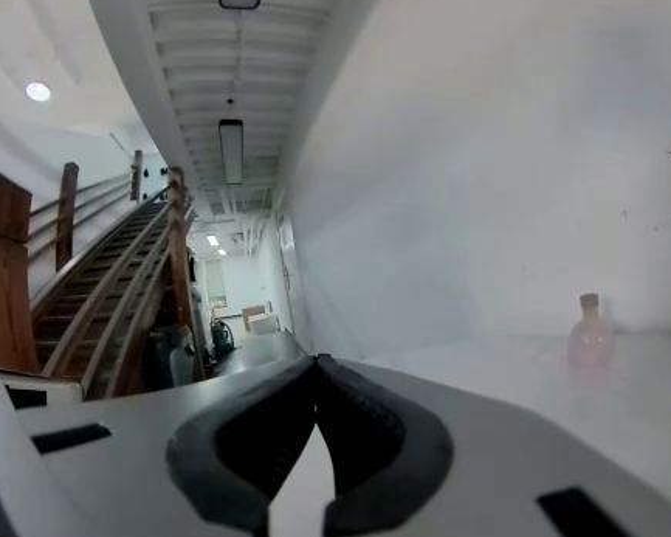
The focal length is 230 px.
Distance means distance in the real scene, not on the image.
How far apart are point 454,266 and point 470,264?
5.6 centimetres

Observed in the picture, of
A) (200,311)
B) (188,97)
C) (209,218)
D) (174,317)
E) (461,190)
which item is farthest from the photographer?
(209,218)

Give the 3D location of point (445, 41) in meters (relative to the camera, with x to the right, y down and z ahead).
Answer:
(0.335, -0.642, 0.464)

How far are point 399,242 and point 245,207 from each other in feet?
11.56

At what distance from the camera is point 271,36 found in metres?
1.08

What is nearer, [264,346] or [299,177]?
[299,177]

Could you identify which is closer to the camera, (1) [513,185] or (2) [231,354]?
(1) [513,185]

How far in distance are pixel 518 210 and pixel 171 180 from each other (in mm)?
2743

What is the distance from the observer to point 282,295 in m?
3.80

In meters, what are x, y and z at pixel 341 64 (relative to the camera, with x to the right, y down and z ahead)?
(0.051, -1.098, 0.996)

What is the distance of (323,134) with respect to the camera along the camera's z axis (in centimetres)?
138.7

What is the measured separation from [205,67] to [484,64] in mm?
1802

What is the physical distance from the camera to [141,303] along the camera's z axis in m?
1.31

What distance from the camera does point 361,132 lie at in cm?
97.9

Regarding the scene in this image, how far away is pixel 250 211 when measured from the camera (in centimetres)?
379.3

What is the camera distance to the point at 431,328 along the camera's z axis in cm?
80.0

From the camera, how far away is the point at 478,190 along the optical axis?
1.781ft

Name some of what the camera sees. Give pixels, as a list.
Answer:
- pink bottle (589, 334)
